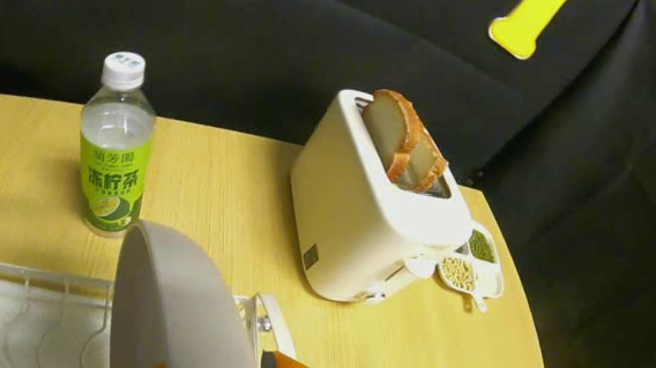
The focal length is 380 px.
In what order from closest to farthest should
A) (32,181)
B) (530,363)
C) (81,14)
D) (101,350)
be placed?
(101,350) → (32,181) → (81,14) → (530,363)

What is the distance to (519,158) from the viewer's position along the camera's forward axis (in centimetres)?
94.3

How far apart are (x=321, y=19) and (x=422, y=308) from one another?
1.510 ft

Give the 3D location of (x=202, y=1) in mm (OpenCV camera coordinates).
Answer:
(-142, -270, 411)

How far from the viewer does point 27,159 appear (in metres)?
0.322

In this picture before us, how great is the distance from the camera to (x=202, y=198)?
1.347ft

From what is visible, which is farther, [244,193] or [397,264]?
[244,193]

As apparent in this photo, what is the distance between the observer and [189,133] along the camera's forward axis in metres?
0.474

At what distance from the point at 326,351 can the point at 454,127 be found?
23.57 inches

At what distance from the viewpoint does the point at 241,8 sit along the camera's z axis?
43.7 cm

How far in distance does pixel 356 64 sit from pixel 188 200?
0.355m

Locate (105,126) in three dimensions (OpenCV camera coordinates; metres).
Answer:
(-0.151, -0.049, 0.227)

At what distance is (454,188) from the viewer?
373mm

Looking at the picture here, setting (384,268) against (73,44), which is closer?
(384,268)

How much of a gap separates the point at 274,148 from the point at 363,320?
0.289 metres

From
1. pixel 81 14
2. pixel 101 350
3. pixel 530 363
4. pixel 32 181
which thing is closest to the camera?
pixel 101 350

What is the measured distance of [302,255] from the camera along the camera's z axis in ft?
1.386

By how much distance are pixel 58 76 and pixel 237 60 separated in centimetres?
26.2

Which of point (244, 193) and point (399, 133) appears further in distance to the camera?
point (244, 193)

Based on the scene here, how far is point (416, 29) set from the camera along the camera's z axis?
54.1 centimetres

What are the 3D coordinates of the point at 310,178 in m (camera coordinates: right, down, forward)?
(-0.020, -0.008, 0.429)

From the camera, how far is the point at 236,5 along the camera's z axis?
0.430m

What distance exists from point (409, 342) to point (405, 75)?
46.9cm
